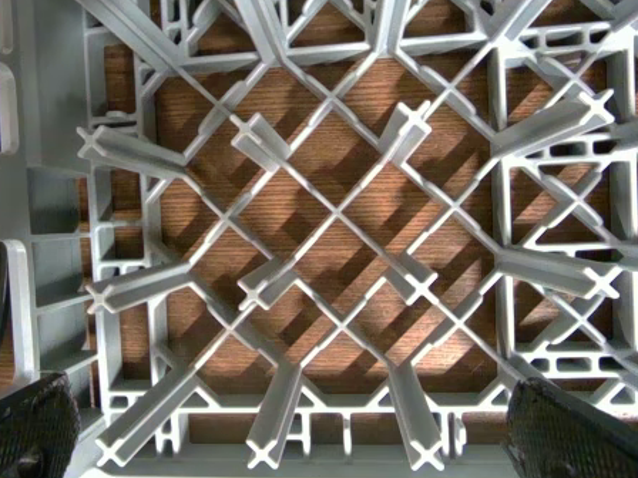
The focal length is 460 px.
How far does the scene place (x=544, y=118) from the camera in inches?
6.56

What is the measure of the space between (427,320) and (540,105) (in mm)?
119

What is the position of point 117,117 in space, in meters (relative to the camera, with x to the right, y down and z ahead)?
(-0.100, -0.061, 0.223)

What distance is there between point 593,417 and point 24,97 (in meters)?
0.216

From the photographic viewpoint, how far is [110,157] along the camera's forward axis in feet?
0.508

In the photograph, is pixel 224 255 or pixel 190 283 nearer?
pixel 190 283

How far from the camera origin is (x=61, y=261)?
22.0 cm

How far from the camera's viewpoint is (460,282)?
237 millimetres

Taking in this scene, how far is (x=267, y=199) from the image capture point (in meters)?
0.240

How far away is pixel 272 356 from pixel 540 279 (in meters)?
0.124

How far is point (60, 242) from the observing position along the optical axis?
0.216 metres

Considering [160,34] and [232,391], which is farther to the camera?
[232,391]

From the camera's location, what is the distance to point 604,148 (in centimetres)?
21.9

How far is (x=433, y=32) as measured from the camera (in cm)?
22.8

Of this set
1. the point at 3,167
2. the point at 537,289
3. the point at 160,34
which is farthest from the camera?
the point at 537,289

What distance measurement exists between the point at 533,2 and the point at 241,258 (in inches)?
6.76

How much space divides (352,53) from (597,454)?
195 mm

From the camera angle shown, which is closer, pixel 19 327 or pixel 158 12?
pixel 19 327

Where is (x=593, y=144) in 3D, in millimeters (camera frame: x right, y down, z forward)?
(126, -44, 219)

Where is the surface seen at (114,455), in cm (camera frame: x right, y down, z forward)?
(-6.9, 7.3, 15.3)

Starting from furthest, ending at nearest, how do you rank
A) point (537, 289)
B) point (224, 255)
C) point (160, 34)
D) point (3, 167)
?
point (224, 255) → point (537, 289) → point (160, 34) → point (3, 167)

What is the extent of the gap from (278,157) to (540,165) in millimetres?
128

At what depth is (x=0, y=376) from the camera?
250 mm
